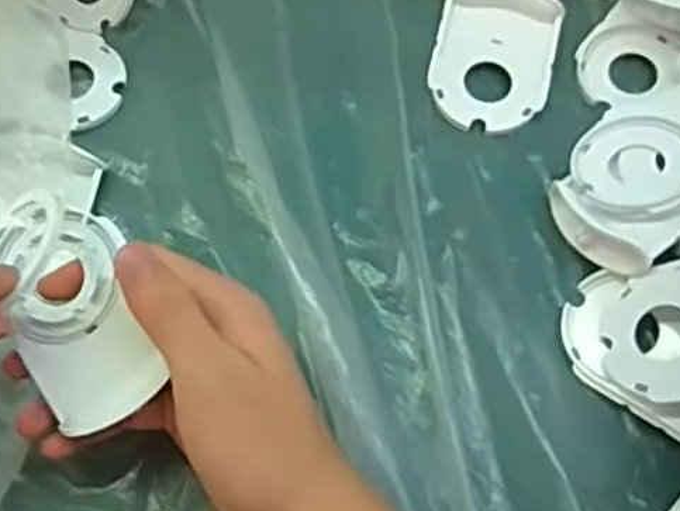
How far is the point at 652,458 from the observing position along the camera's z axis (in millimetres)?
359

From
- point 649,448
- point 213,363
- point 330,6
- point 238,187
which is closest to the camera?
point 213,363

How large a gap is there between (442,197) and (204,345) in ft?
0.51

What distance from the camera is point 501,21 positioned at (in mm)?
434

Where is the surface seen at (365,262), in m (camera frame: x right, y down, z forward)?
(0.011, 0.003, 0.388)

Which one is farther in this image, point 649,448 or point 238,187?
point 238,187

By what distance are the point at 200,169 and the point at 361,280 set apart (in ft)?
0.30

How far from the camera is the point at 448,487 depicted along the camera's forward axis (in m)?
0.34

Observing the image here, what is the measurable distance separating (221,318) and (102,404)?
0.06 meters

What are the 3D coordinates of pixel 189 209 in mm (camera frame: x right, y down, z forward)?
(-69, -21, 387)

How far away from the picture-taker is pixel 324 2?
0.44 metres

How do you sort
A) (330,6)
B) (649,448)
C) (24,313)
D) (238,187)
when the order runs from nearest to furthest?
(24,313), (649,448), (238,187), (330,6)

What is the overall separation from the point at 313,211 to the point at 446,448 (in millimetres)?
123

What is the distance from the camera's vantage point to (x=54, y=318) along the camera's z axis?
315mm

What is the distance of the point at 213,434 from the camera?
0.28m

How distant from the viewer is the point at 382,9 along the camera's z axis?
1.446ft

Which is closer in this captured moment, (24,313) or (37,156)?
(24,313)

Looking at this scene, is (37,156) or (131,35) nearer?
(37,156)

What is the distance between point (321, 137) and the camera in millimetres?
412

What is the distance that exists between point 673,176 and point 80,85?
278 millimetres

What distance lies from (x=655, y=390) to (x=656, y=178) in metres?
0.09

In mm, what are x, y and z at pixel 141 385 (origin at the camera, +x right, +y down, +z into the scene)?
(-71, 47, 304)

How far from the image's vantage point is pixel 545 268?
38.7 cm
